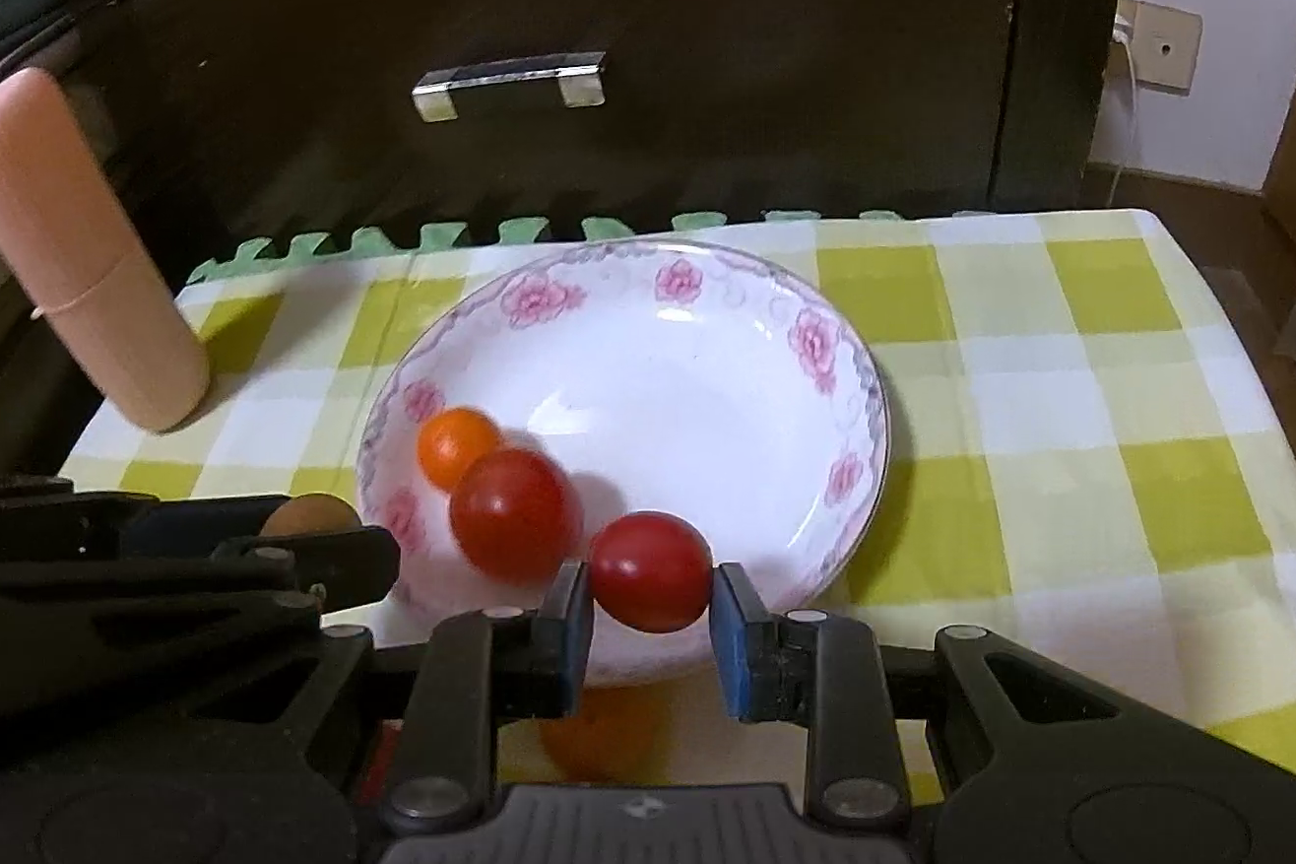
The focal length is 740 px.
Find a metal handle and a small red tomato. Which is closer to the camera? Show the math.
Metal handle: at (448, 92), depth: about 30.8 cm
Small red tomato: at (650, 571), depth: about 14.0 cm
Comparison: 14.0 < 30.8
Answer: small red tomato
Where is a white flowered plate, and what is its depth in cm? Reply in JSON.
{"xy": [688, 380], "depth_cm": 28.7}
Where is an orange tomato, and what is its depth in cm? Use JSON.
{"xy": [453, 438], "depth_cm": 24.9}
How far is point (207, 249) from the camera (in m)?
0.423
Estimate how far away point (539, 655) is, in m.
0.101
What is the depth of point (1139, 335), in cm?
26.7
